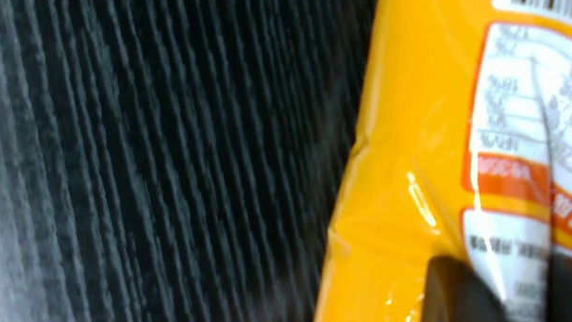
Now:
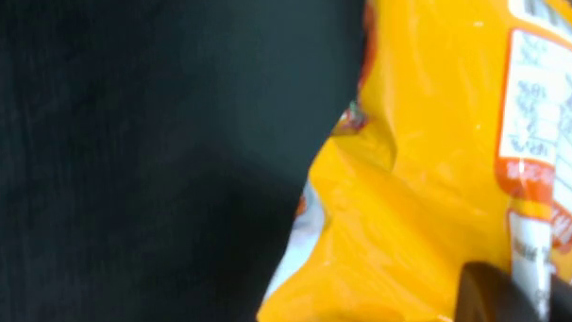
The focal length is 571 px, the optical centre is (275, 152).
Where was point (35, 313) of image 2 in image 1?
[195, 258]
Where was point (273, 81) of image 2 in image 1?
out of view
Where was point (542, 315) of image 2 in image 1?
on the gripper
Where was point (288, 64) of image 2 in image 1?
out of view
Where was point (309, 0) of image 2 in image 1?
out of view
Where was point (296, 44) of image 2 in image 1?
out of view
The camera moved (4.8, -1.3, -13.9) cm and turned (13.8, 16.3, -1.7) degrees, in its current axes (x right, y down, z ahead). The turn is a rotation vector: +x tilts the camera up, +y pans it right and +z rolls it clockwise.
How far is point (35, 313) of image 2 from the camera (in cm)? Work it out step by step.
Match in image 1: (195, 258)
Lens distortion: small
With the camera's turn undone = (195, 258) rotated by (-13.8, -16.3, 1.7) degrees = (-4, 423)
Disparity in y = 423 - 313 = 110 px
Pixels from centre = 423 - 152 = 271 px
Depth = (focal length * move down - pixels from centre * move ahead) / disparity = (571 * (-1.3) - 271 * (-13.9)) / 110 = (-742.3 - (-3766.9)) / 110 = 3024.6 / 110 = 27.5 cm
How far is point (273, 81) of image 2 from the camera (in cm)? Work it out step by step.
Match in image 1: out of view, so can't triangulate
Depth by eye ~ 32.1 cm
